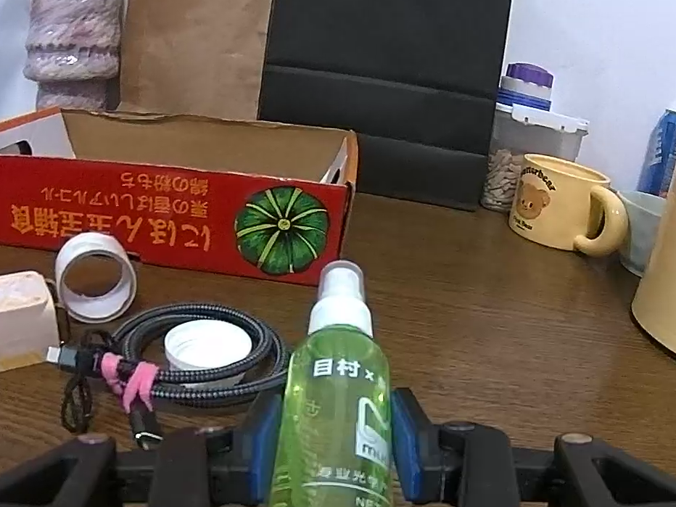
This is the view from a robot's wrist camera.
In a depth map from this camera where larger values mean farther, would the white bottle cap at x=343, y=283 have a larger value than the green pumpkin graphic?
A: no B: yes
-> A
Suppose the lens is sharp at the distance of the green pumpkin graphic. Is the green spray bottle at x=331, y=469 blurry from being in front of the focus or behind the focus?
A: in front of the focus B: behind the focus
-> A
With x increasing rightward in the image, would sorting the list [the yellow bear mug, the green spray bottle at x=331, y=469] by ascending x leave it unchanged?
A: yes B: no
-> B
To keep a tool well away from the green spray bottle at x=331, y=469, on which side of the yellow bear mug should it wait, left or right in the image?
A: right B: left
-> A
